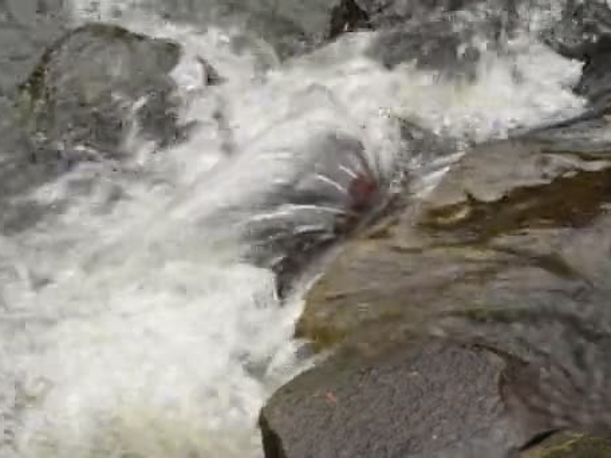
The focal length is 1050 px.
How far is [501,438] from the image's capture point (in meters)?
2.85

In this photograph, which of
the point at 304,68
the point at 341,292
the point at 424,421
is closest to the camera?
the point at 424,421

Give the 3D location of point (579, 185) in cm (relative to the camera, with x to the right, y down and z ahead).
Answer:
(103, -16, 399)

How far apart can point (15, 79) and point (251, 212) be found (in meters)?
1.72

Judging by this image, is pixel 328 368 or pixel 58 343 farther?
pixel 58 343

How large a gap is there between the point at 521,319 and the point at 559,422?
1.63 feet

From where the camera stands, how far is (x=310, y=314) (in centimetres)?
375

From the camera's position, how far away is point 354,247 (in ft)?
13.1

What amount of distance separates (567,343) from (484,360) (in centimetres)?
42

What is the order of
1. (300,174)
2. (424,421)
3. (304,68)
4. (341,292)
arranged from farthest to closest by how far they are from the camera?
(304,68), (300,174), (341,292), (424,421)

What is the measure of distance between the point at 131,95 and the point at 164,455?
90.6 inches

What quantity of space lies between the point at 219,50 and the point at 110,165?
3.64 ft

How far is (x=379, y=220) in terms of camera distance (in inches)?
170

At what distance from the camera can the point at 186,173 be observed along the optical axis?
5.21 meters

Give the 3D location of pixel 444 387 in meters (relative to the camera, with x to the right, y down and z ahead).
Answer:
(0.39, 0.45, 2.99)

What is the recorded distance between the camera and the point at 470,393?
116 inches

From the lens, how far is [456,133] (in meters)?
5.46

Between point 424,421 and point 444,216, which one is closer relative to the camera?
point 424,421

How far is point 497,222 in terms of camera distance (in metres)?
3.90

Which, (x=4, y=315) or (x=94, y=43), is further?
(x=94, y=43)

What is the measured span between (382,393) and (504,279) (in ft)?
2.58

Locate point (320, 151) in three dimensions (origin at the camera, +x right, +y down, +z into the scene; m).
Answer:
(0.07, -0.37, 4.99)

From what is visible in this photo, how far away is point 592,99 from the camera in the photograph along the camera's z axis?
18.0 feet
